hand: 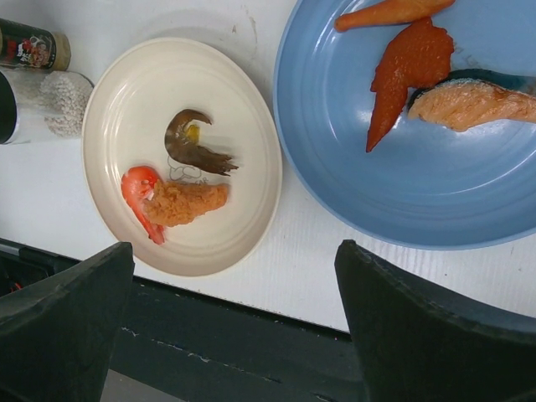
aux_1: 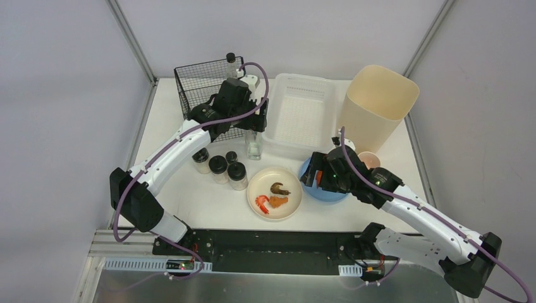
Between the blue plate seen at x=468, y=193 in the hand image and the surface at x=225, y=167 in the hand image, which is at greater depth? surface at x=225, y=167 in the hand image
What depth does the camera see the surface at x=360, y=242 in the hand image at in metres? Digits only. 0.280
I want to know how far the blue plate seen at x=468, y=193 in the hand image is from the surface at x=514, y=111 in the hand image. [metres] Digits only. 0.053
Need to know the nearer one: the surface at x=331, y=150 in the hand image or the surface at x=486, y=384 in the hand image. surface at x=486, y=384 in the hand image
